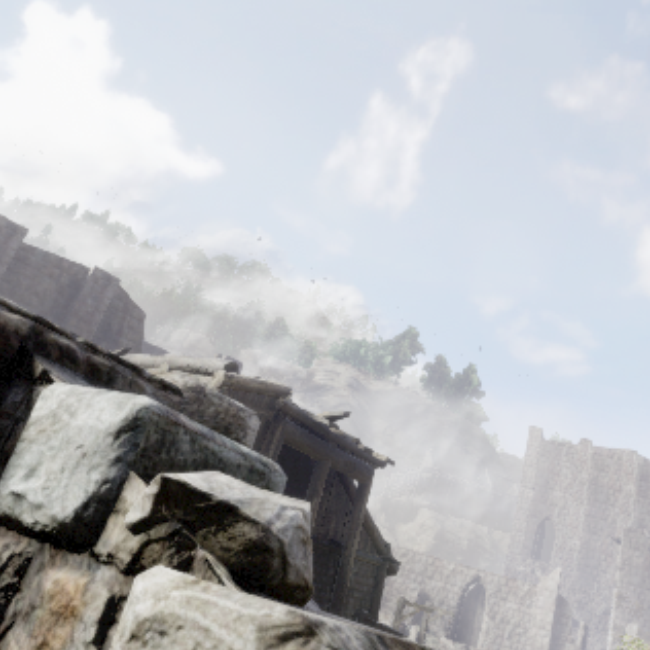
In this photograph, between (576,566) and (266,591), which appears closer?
(266,591)

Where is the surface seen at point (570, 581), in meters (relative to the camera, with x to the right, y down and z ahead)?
(22.55, 22.66, 60.78)

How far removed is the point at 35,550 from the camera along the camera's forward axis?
2.28m

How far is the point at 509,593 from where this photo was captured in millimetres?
44571

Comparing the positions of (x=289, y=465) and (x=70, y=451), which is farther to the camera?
(x=289, y=465)

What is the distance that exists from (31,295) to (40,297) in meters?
0.32

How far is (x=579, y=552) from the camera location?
202ft

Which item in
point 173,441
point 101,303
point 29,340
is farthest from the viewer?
point 101,303

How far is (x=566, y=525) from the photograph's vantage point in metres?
62.8

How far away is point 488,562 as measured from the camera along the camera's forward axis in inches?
3252

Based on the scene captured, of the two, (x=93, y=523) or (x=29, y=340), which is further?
(x=29, y=340)

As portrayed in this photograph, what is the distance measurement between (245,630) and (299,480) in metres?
21.0

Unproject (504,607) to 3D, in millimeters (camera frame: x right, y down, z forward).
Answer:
(11963, 17875, 44357)

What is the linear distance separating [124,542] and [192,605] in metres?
0.40

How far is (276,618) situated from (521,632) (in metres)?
47.6

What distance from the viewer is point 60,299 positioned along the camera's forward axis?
29953 mm

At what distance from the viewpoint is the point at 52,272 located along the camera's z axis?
1171 inches

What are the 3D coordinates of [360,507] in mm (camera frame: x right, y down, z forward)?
(1288, 5382, 21141)

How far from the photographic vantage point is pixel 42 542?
7.47ft

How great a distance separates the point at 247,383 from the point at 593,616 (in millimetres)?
50987

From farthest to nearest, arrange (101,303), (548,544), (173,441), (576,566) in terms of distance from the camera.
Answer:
1. (548,544)
2. (576,566)
3. (101,303)
4. (173,441)

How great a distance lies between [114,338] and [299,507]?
100 ft

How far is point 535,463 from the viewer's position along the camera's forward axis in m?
65.5
